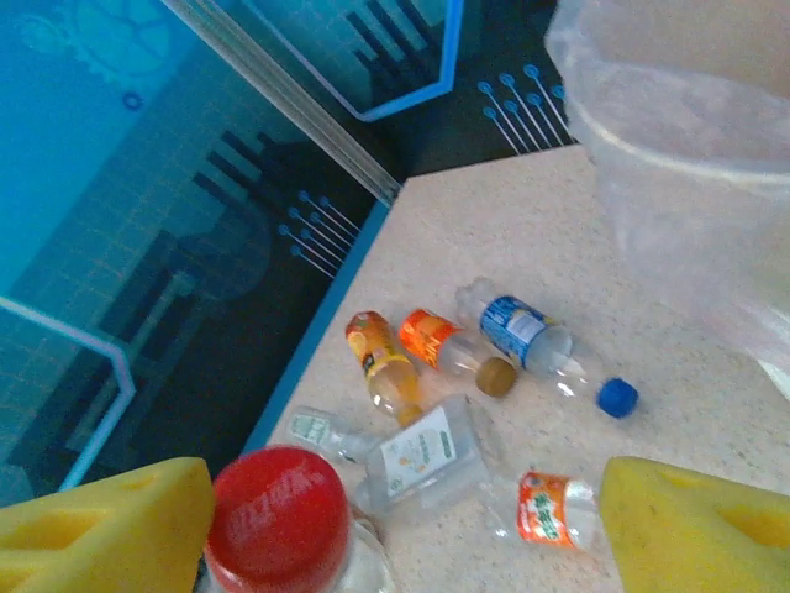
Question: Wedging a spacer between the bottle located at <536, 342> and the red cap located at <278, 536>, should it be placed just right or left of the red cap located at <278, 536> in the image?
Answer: right

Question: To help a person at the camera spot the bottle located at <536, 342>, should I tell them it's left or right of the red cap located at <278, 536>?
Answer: right

